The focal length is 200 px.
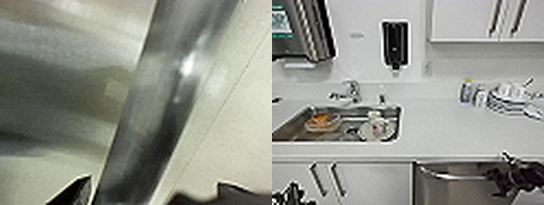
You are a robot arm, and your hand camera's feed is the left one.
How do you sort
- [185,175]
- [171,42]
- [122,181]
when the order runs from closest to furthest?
[171,42], [122,181], [185,175]

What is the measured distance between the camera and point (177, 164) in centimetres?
78.7

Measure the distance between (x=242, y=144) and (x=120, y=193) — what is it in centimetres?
76.8

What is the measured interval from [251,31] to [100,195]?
75.5cm

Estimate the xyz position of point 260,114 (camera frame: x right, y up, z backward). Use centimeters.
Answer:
(45.3, -4.4, -74.9)

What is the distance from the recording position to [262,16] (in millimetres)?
680

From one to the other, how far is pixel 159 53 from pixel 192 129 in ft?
2.229

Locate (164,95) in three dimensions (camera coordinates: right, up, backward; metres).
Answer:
(0.016, 0.004, -0.112)

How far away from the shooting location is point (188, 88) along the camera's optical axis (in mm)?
116

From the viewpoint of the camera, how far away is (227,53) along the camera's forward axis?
0.699 meters

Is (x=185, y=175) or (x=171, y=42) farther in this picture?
(x=185, y=175)

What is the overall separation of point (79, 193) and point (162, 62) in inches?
3.31

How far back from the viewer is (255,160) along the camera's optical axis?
0.798 meters

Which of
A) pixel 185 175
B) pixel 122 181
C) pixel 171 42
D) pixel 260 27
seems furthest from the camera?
pixel 185 175

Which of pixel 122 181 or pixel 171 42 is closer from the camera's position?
pixel 171 42

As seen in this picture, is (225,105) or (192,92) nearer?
(192,92)

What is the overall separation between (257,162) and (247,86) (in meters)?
0.311

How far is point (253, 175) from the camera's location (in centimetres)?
81.7

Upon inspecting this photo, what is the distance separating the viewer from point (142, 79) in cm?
11.5

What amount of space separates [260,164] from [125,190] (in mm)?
857

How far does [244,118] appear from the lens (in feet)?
2.480

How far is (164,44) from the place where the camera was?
0.354ft

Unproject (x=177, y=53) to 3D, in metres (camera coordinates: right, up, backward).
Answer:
(0.022, 0.026, -0.107)
